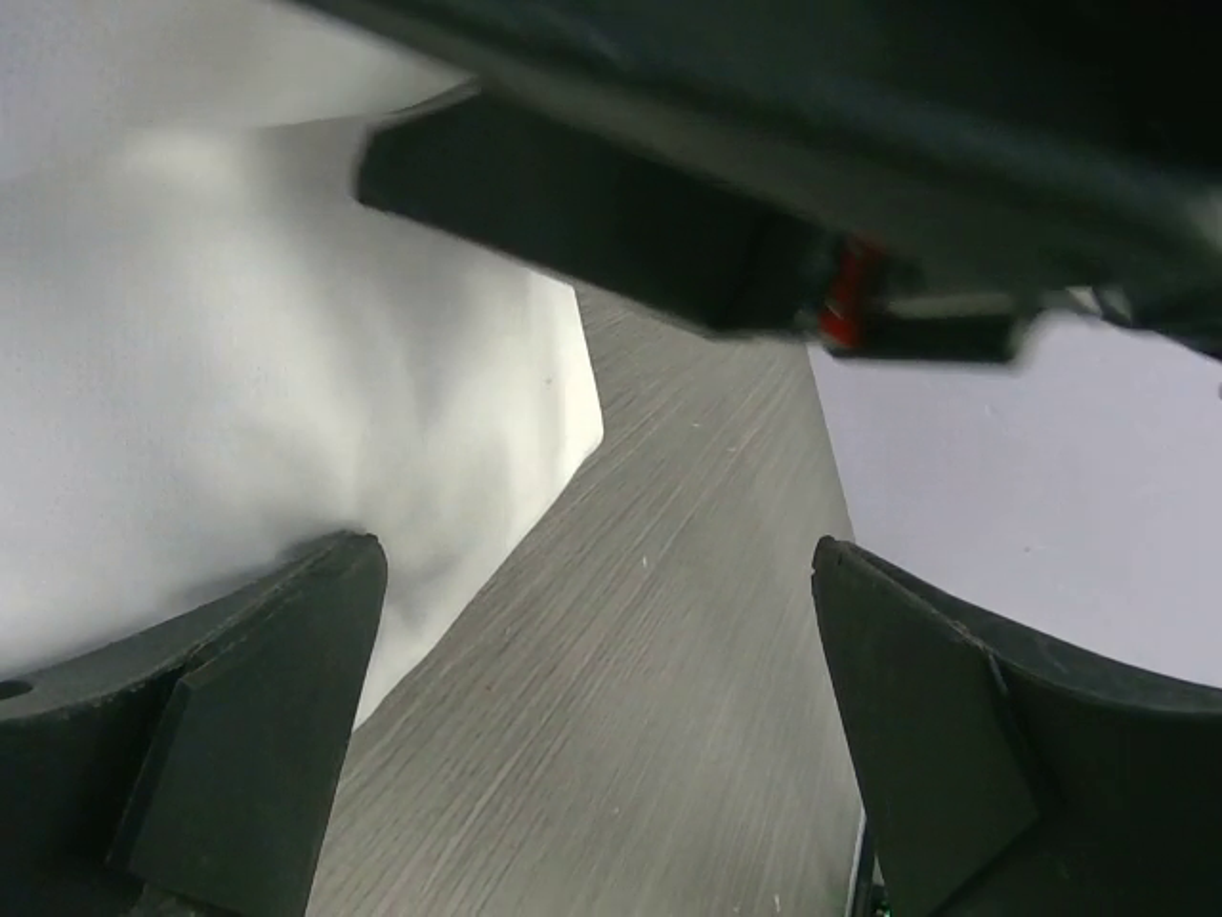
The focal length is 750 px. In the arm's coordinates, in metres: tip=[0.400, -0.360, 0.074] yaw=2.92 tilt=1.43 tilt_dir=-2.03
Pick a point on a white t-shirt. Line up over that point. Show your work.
White t-shirt: pixel (268, 383)
Going straight down, the gripper lands at: (382, 593)
Error right in the picture ≈ -0.040 m
Error up in the picture ≈ 0.036 m
Picture right, in the arm's axes = (cos(yaw), sin(yaw)) = (cos(2.92), sin(2.92)) = (-0.976, 0.220)
Picture up, in the arm's axes = (-sin(yaw), cos(yaw)) = (-0.220, -0.976)
Move = error right * picture right + error up * picture up = -0.040 * (-0.976, 0.220) + 0.036 * (-0.220, -0.976) = (0.031, -0.044) m
New position = tip + move = (0.400, -0.360) + (0.031, -0.044) = (0.431, -0.404) m
Length of the move = sqrt(0.031^2 + (-0.044)^2) = 0.054 m
Already lined up (within 0.02 m)? 0.054 >= 0.02, so no
